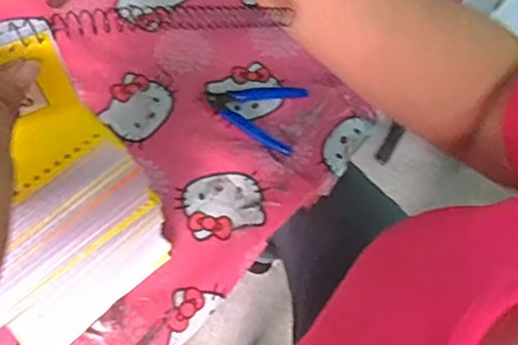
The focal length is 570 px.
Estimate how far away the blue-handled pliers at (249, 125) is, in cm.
63.7
